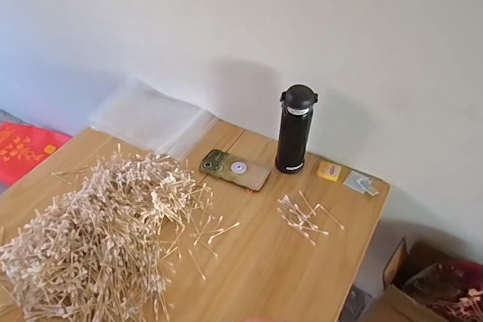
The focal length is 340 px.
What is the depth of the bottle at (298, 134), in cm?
74.6
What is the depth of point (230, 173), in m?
0.808
